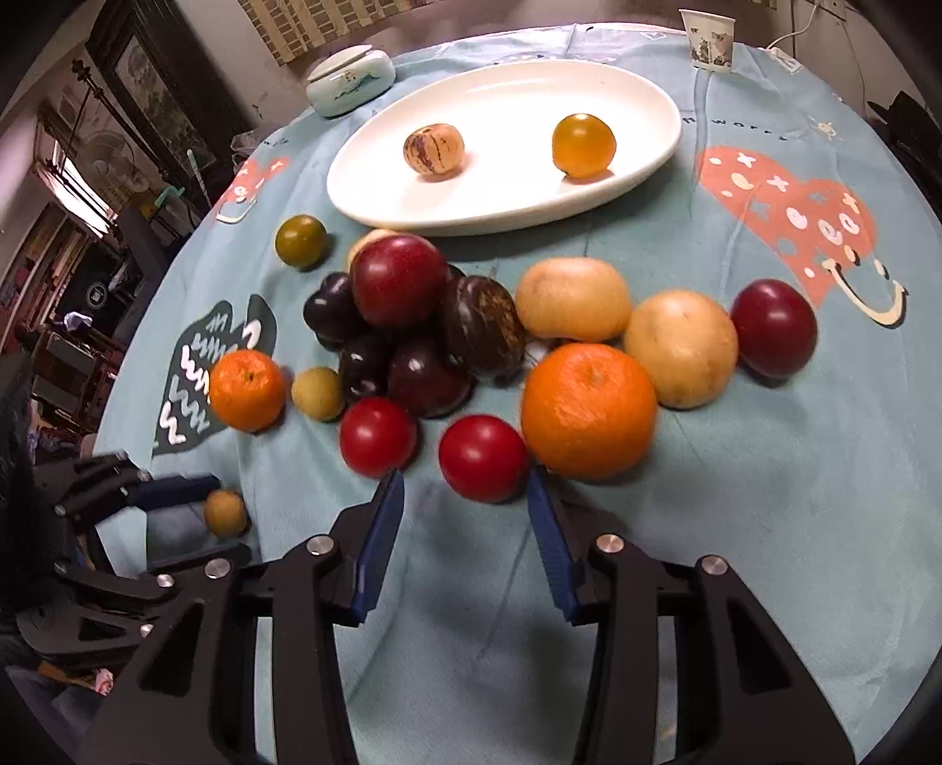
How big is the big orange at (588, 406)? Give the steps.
Actual span ~ 4.4 cm
Edge pixels: (578, 480), (598, 343)
Apparent span = sqrt((598 - 578)**2 + (480 - 343)**2) = 138 px
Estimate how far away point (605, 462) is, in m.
0.100
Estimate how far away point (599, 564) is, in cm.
7.2
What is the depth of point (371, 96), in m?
0.379
